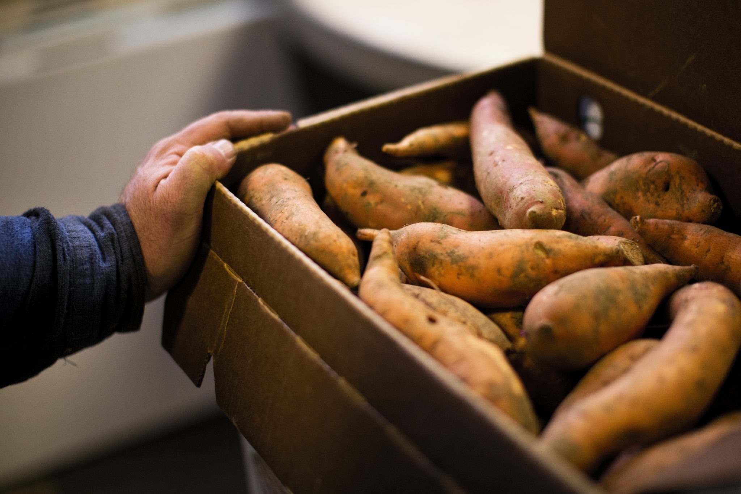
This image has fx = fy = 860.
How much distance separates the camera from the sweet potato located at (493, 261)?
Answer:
59.3 cm.
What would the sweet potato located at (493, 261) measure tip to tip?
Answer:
18.5 cm.
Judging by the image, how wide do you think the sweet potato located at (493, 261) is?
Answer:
5.1 cm.
